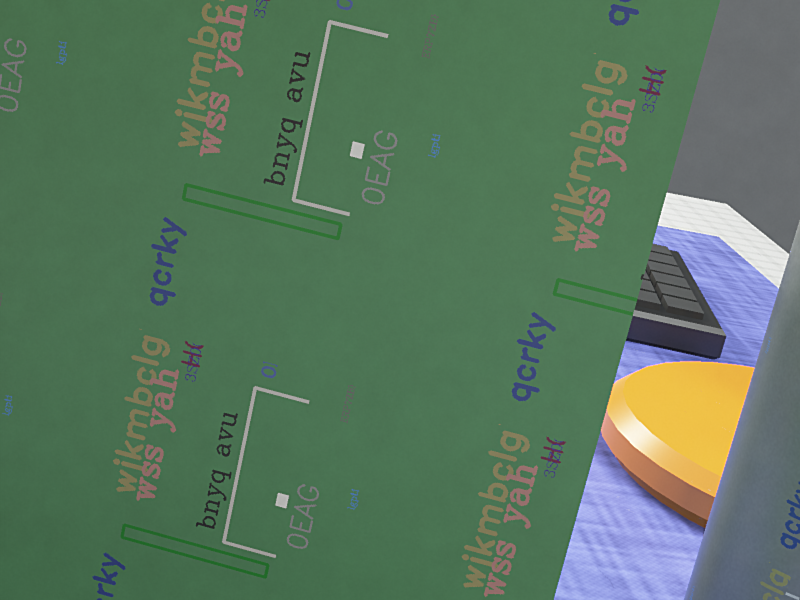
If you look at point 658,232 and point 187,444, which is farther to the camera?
point 658,232

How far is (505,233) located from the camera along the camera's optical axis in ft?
0.684

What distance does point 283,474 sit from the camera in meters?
0.223

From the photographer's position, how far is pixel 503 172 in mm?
206

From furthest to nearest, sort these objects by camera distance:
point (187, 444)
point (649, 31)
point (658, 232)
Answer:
1. point (658, 232)
2. point (187, 444)
3. point (649, 31)

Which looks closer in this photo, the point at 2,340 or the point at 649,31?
the point at 649,31

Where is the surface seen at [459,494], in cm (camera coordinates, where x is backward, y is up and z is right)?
(-22.0, -2.8, 0.9)

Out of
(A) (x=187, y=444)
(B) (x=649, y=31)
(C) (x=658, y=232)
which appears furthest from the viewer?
(C) (x=658, y=232)

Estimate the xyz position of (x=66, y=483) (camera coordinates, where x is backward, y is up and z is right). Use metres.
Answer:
(-0.229, -0.027, -0.050)

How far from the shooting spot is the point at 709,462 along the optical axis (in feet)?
1.578

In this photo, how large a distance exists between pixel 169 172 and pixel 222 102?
1.3 cm

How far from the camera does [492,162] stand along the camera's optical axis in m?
0.206

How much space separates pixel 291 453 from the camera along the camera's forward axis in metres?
0.222

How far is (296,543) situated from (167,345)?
0.115ft

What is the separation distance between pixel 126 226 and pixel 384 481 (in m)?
0.052

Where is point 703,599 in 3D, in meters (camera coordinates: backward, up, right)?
(-0.342, -0.067, 0.068)

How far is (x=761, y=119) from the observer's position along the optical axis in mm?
3290

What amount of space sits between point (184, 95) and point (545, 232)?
0.053m

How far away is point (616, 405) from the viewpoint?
1.709 ft

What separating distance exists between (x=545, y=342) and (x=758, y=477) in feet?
0.435

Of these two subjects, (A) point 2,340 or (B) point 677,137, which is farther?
(A) point 2,340

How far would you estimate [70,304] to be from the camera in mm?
221
